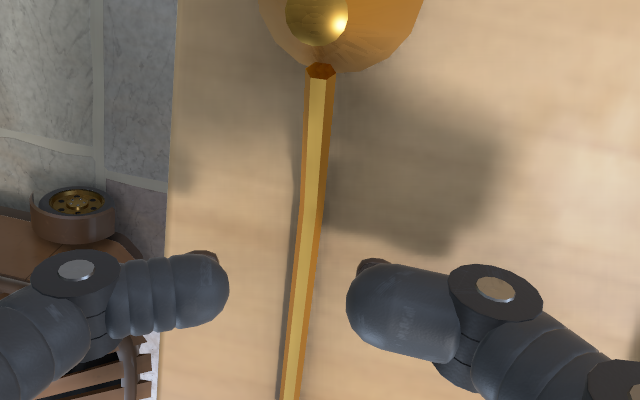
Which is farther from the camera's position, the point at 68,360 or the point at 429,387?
the point at 429,387

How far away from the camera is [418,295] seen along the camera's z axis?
11.0cm

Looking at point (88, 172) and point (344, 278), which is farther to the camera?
point (88, 172)

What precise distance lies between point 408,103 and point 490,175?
2.7cm

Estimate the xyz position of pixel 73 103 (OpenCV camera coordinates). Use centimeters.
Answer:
(-44.2, -17.3, 97.4)

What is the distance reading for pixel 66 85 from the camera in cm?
96.0

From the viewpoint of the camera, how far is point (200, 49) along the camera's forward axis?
0.412ft

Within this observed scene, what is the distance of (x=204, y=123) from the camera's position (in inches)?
5.27

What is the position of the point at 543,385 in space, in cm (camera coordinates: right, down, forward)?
(3.9, 3.2, 9.4)

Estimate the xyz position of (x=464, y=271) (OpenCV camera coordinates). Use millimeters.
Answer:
(31, 15, 116)

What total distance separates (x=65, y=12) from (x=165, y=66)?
0.183 m

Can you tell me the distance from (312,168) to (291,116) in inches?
0.64

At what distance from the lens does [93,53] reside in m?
0.928

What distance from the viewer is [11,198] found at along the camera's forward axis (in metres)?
1.085

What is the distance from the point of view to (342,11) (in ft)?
0.275

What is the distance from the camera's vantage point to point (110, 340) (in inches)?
4.23

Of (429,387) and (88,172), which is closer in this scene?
(429,387)

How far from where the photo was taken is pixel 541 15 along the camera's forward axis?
11.3 cm

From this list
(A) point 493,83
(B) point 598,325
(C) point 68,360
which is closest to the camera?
(C) point 68,360

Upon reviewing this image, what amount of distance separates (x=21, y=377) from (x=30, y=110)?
1.041 m

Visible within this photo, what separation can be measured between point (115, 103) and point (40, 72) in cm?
14.0

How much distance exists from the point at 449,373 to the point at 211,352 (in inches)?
3.23

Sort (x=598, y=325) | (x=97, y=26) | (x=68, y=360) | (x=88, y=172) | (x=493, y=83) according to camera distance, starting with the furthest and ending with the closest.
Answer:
(x=88, y=172) > (x=97, y=26) > (x=598, y=325) > (x=493, y=83) > (x=68, y=360)
